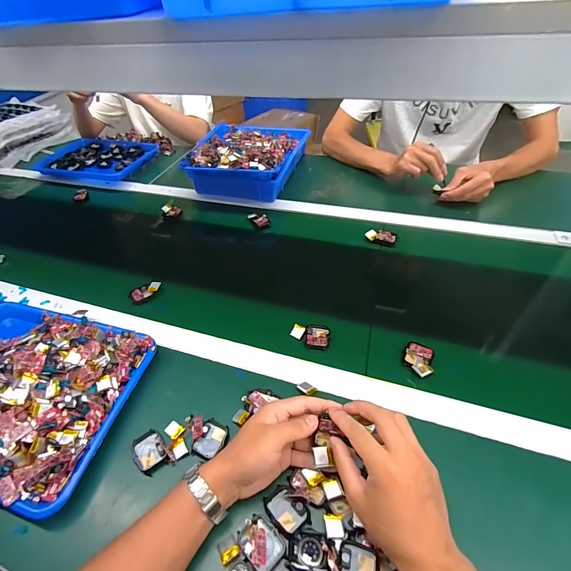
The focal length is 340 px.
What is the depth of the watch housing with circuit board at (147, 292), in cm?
64.7
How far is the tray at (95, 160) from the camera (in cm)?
103.5
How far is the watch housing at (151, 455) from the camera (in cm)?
43.2
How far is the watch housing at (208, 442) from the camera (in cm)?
43.8
